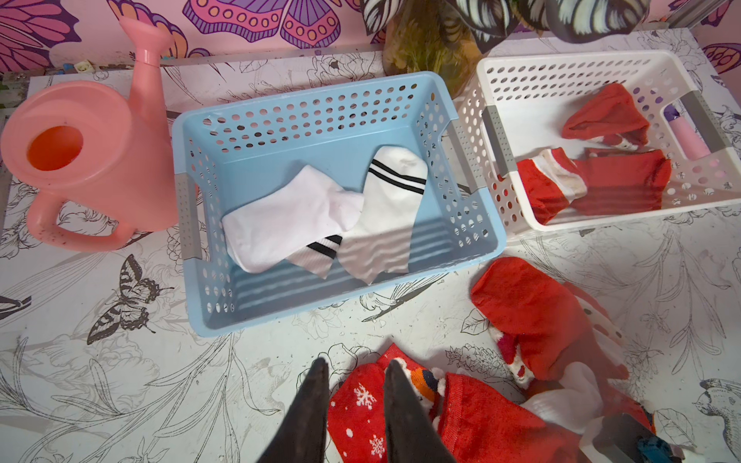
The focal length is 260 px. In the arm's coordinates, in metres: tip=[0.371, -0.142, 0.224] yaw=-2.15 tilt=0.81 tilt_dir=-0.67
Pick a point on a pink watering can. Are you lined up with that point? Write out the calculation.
Pink watering can: pixel (80, 169)
Going straight down, the gripper lands at: (339, 340)
Error right in the picture ≈ -0.209 m
Error up in the picture ≈ 0.124 m
Picture right, in the arm's axes = (cos(yaw), sin(yaw)) = (cos(-2.15), sin(-2.15)) = (-0.547, -0.837)
Picture up, in the arm's axes = (-sin(yaw), cos(yaw)) = (0.837, -0.547)
Move = error right × picture right + error up × picture up = -0.209 × (-0.547, -0.837) + 0.124 × (0.837, -0.547) = (0.218, 0.107) m
Goal = tip + move = (0.371, -0.142) + (0.218, 0.107) = (0.589, -0.035) m
Length of the move = √(0.218² + 0.107²) = 0.243 m
Lined up (within 0.02 m)? 0.243 ≥ 0.02, so no
